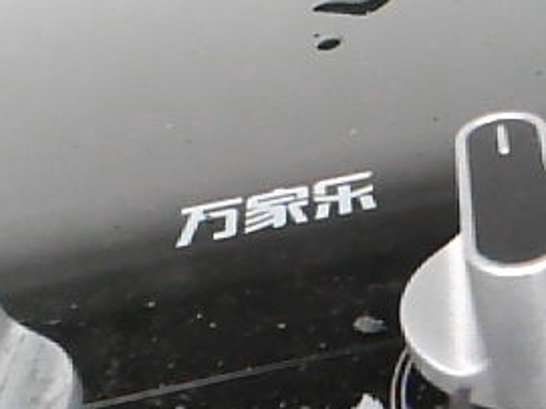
What distance separates the silver knob near [522, 291] from the camera?
13.3 cm
How far is the point at [520, 307] from where the picture was taken?
13.5 cm
If you measured straight from the point at [484, 283] to the silver knob near [522, 291] with a ruler, what would you get?
0.6 cm
How much larger is the depth of the point at [273, 399] than that of the point at [470, 164]?
2.4 cm
